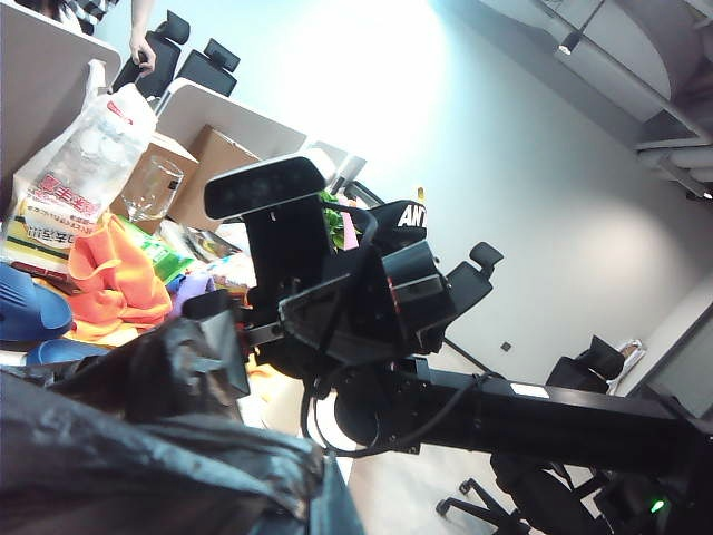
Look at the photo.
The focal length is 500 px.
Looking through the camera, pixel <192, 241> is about 1.16 m away.
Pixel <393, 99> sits 4.89 m from the camera.
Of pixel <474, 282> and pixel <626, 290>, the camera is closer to pixel <474, 282>.
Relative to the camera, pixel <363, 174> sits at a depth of 5.01 m.
